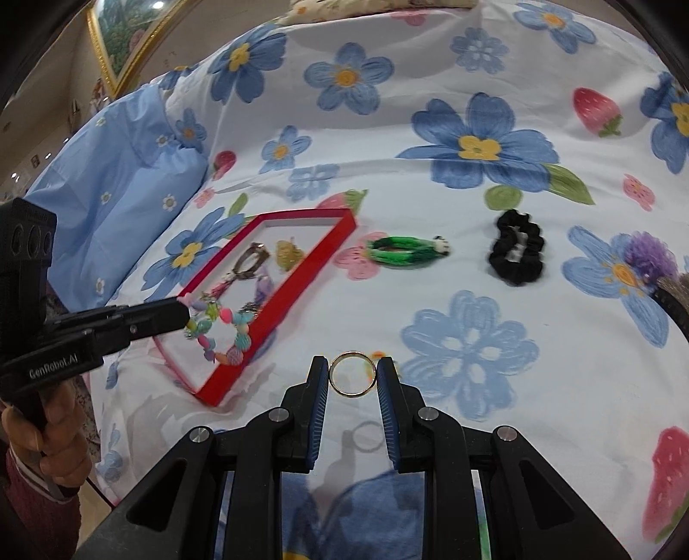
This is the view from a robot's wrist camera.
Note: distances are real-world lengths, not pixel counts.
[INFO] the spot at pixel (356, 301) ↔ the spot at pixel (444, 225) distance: 0.135 m
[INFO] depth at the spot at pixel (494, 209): 0.275 m
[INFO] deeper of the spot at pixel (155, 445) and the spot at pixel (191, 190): the spot at pixel (191, 190)
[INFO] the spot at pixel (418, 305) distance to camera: 0.230 m
